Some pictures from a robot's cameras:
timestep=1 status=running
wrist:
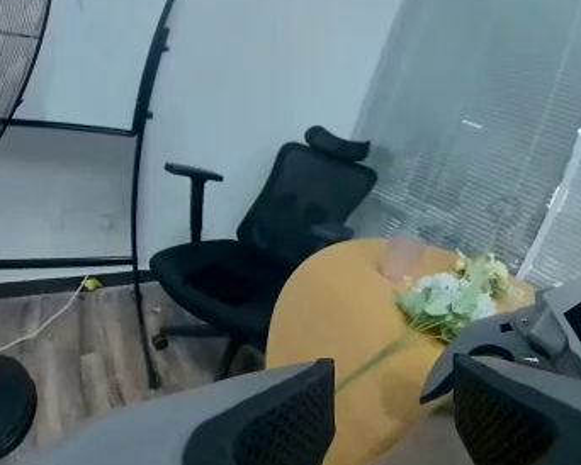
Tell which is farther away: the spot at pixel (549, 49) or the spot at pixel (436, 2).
The spot at pixel (436, 2).

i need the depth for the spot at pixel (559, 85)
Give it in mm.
Approx. 506 millimeters.

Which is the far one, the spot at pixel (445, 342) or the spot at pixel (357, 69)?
The spot at pixel (357, 69).

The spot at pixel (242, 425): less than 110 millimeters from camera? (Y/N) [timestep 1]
Y.

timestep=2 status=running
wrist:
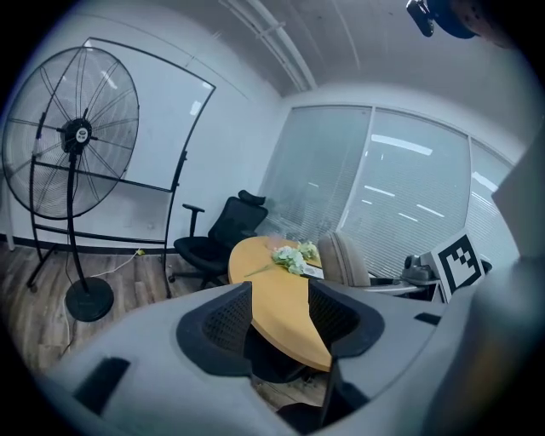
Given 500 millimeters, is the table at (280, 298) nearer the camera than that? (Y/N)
Y.

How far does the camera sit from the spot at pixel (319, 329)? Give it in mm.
Approx. 73 millimeters.

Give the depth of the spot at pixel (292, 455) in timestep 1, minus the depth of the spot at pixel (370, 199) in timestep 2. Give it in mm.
-872 millimeters.

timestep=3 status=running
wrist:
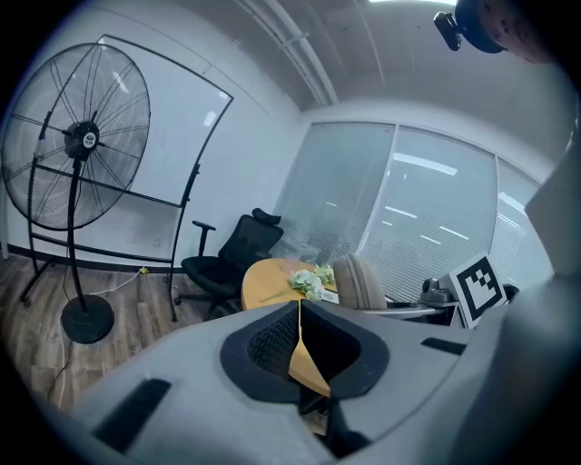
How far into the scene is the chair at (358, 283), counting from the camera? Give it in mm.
Approx. 141 millimeters.

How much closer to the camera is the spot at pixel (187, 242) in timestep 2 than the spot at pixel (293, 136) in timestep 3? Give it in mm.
708 millimeters.

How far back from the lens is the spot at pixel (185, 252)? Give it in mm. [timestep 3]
Approx. 1202 millimeters.

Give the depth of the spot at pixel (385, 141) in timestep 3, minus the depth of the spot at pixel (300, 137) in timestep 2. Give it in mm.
-332 millimeters.

